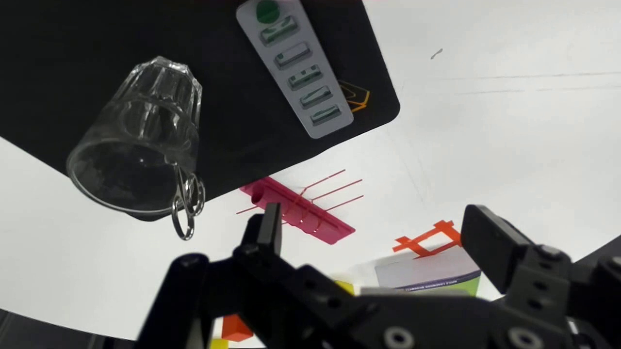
Could you check if the spot at pixel (366, 40) is closer to the camera than 100 millimeters? Return a boolean.
false
Could you check if the spot at pixel (423, 266) is closer to the camera than 300 millimeters? Return a boolean.
false
Could you check if the spot at pixel (181, 53) is closer to the camera than 500 millimeters? Return a boolean.
true
Could you check if the spot at pixel (605, 271) is closer to the camera than 53 millimeters? Return a boolean.
false
Could you check if the spot at pixel (399, 14) is closer to the camera than 160 millimeters? Return a boolean.
false
